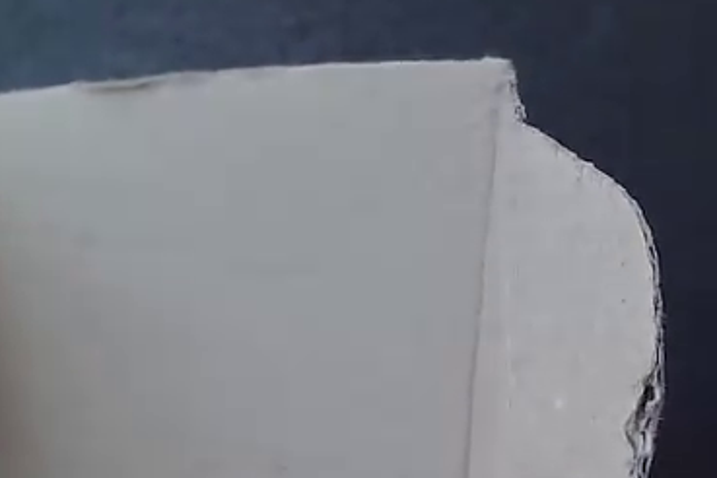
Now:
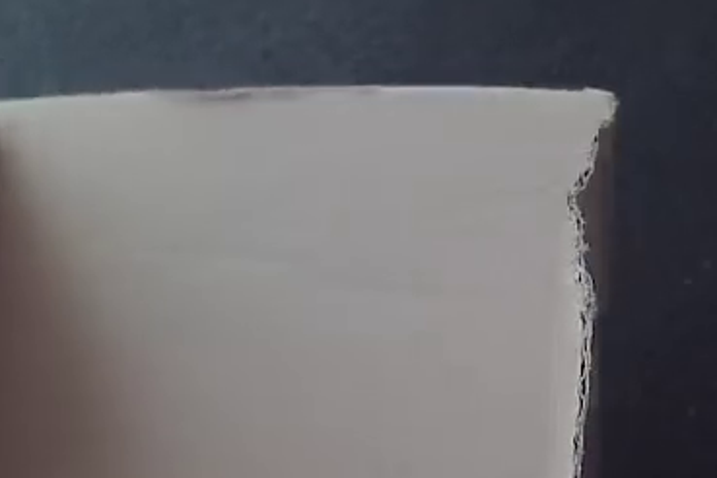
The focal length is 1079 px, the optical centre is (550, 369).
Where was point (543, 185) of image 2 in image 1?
[411, 171]
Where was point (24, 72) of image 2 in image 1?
out of view
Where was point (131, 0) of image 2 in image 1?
out of view
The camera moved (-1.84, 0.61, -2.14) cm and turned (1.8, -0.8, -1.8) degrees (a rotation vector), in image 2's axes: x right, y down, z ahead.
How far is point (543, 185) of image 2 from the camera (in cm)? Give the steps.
In image 1: (411, 171)
Lens distortion: small
Without the rotation = (411, 171) rotated by (-1.8, 0.8, 1.8) degrees = (433, 202)
Disparity in x = 433 - 543 = -110 px
Pixels from centre = 433 - 550 = -117 px
Depth = (focal length * move right - pixels from centre * move ahead) / disparity = (1079 * (-1.84) - (-117) * (-2.14)) / (-110) = (-1985.36 - 250.38) / (-110) = -2235.74 / (-110) = 20.3 cm
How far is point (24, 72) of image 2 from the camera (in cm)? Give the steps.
In image 1: out of view, so can't triangulate
Depth ~ 42.7 cm
